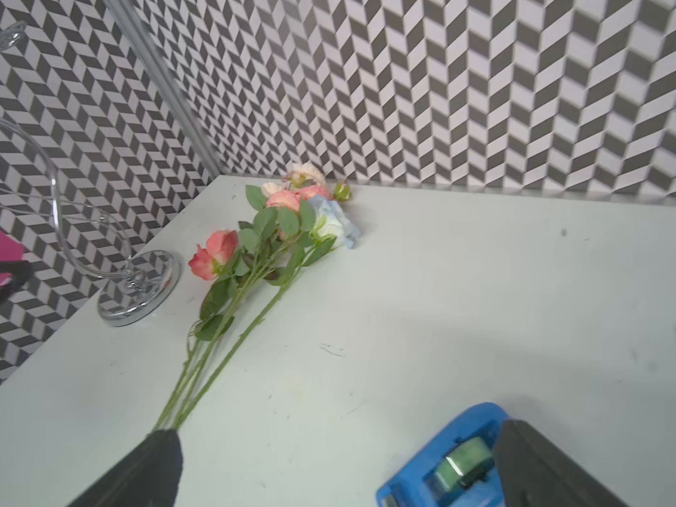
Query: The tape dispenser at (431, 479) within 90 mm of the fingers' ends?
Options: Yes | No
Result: No
